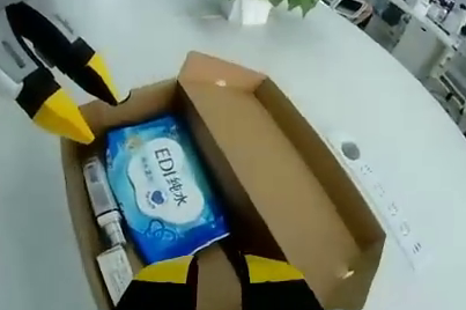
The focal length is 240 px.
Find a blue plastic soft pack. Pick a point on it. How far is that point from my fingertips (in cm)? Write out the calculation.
Where the fingertips would meet: pixel (234, 249), depth ≈ 12.8 cm
Blue plastic soft pack: pixel (170, 208), depth ≈ 25.8 cm
Forward = object depth - fingertip depth = 25.8 - 12.8 = 13.0 cm
Right of the fingertips ≈ -5.9 cm
Down from the fingertips ≈ 0.9 cm
Distance = sqrt(forward^2 + right^2 + down^2) = sqrt(13.0^2 + (-5.9)^2 + 0.9^2) = 14.3 cm
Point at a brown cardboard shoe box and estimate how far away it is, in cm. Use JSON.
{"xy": [296, 208], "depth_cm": 24.0}
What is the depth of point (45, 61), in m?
0.171
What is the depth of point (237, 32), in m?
0.568
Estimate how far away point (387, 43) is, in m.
2.692
